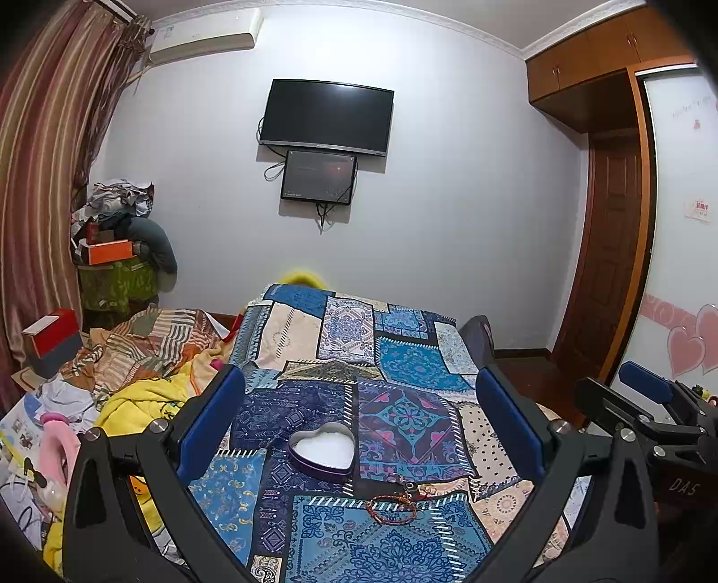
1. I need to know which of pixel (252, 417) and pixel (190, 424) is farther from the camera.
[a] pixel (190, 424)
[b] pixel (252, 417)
b
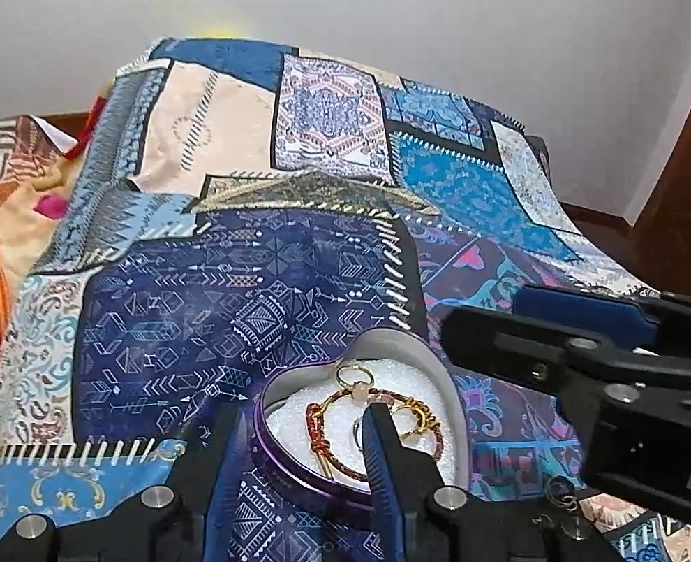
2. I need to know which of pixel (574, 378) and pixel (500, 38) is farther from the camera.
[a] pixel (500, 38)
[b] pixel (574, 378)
a
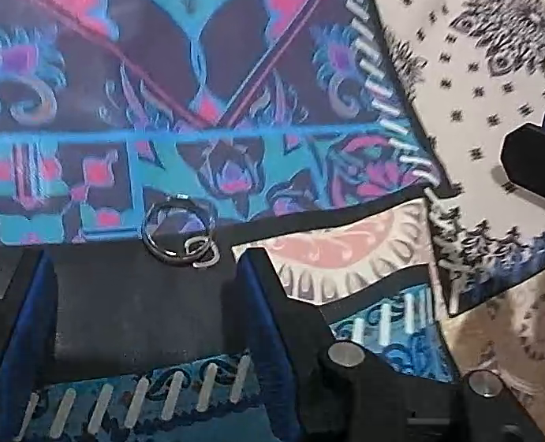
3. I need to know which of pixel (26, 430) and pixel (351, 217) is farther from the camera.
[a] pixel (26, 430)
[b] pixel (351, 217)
b
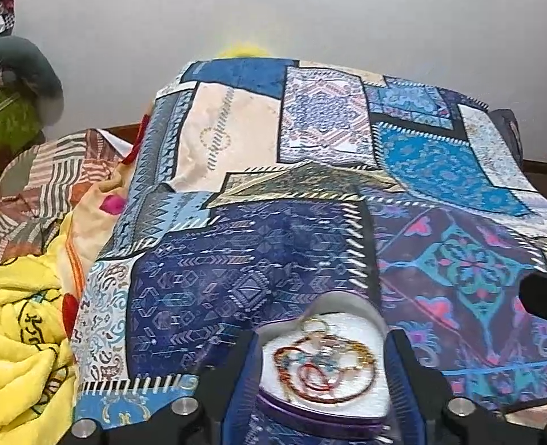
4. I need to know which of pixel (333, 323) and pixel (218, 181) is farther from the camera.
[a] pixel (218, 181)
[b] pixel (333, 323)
a
